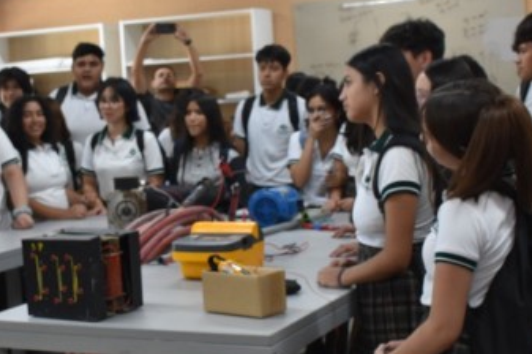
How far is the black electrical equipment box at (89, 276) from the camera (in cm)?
263.5
